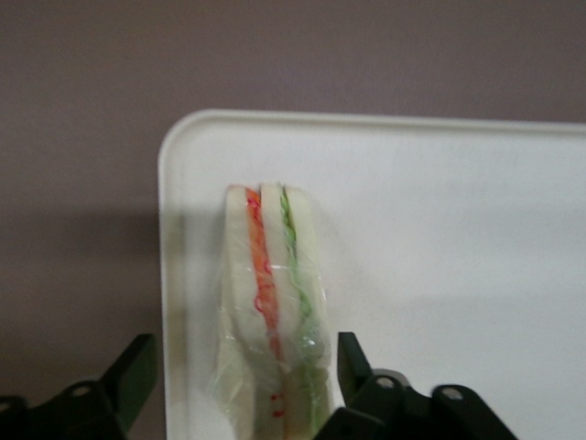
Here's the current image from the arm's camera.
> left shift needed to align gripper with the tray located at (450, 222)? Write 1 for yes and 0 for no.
0
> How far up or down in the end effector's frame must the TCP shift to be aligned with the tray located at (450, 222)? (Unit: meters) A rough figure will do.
up: 0.04 m
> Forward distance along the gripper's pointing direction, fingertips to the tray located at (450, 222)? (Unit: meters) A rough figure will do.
about 0.08 m
